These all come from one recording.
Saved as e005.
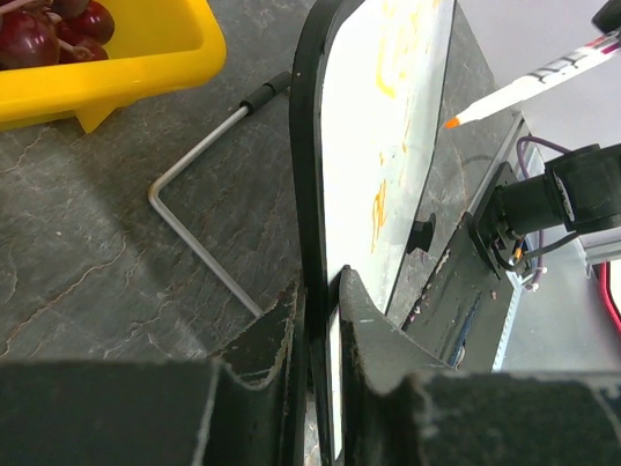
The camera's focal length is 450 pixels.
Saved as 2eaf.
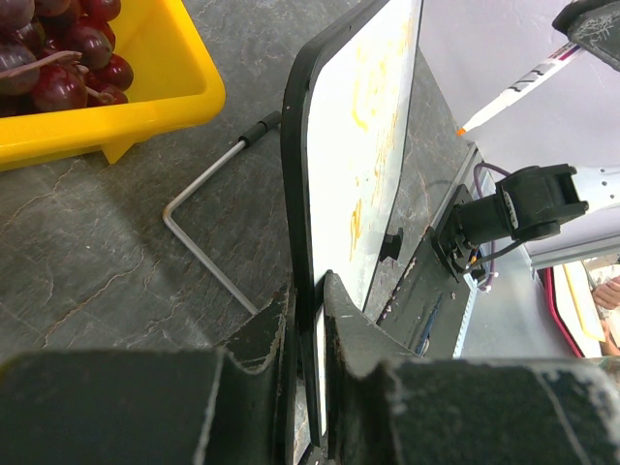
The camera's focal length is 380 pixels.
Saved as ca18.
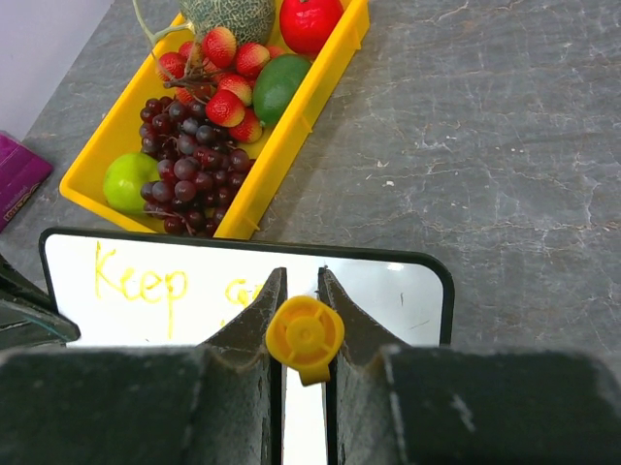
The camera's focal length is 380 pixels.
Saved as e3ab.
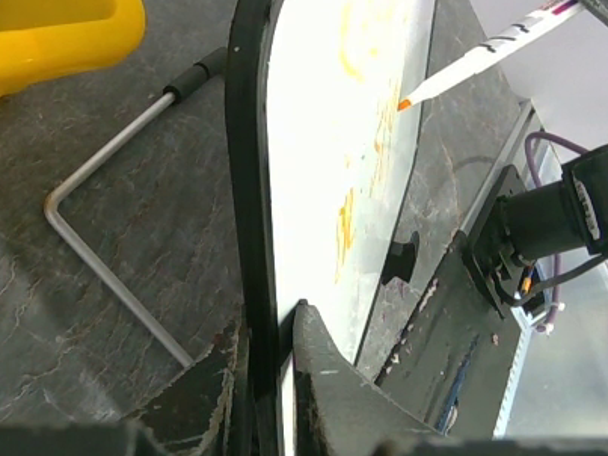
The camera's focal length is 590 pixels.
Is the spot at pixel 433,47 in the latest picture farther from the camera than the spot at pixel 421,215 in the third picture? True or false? True.
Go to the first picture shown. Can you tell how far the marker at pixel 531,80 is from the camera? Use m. 0.193
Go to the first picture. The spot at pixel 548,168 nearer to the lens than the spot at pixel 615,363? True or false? True.
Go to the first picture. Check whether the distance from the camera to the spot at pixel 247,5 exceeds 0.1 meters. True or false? True.
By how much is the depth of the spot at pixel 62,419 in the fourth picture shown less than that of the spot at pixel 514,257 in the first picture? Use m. 0.329
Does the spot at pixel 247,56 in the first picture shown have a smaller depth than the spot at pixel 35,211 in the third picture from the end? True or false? False.
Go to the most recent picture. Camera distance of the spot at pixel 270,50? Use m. 0.101
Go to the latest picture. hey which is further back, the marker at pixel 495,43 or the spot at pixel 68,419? marker at pixel 495,43
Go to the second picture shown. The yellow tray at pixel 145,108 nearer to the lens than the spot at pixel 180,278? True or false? True.
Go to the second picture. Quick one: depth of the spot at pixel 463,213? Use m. 0.532
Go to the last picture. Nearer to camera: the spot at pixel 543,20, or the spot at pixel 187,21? spot at pixel 543,20
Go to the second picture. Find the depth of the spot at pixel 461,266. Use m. 0.506
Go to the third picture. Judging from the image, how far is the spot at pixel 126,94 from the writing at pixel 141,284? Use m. 0.307
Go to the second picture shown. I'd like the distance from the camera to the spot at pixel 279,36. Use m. 0.366
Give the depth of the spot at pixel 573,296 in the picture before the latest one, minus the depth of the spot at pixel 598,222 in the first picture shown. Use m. -0.150
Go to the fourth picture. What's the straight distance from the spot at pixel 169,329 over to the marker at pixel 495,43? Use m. 0.181
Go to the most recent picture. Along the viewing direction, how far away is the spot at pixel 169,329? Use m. 0.244
